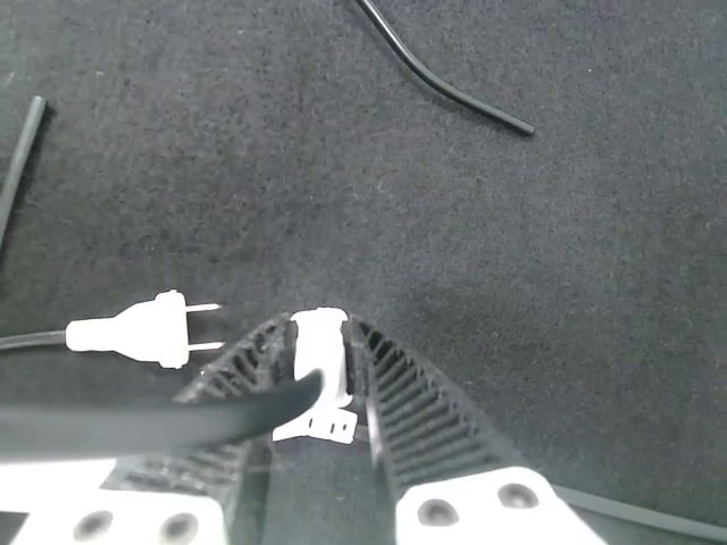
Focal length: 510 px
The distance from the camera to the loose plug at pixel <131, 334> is 17.2cm.
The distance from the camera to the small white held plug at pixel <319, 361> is 12.0cm.
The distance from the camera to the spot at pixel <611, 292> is 18.3cm.
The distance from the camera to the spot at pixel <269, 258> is 18.2cm.
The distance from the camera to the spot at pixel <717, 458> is 17.5cm.
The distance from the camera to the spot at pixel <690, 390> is 17.8cm.
